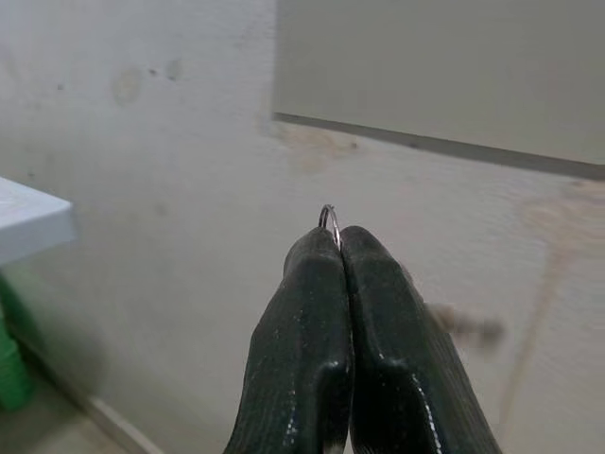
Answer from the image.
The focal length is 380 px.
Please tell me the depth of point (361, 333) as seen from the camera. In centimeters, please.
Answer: Close to 6.2 centimeters.
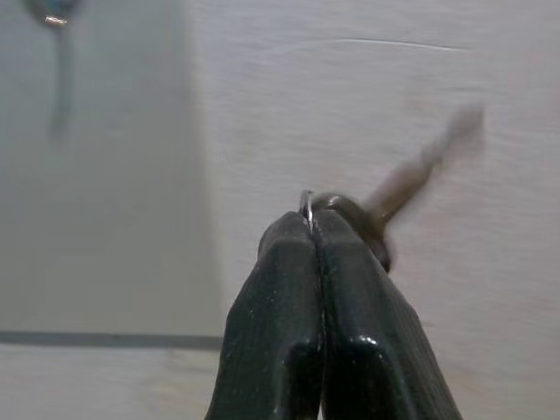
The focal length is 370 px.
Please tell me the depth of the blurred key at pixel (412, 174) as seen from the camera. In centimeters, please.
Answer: Close to 13.5 centimeters.
